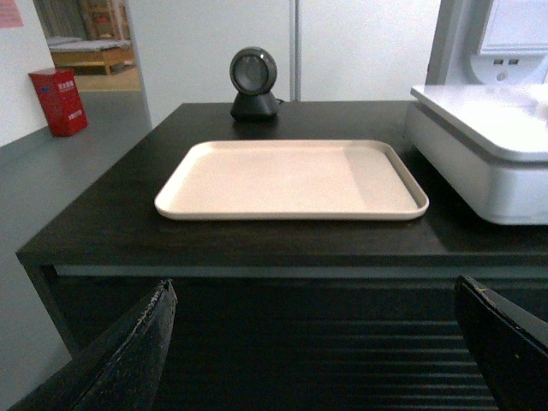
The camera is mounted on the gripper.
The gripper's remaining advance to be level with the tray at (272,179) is 34.4 centimetres.
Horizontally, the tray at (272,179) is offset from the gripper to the left.
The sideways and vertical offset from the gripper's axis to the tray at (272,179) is 2.0 centimetres left and 12.5 centimetres down.
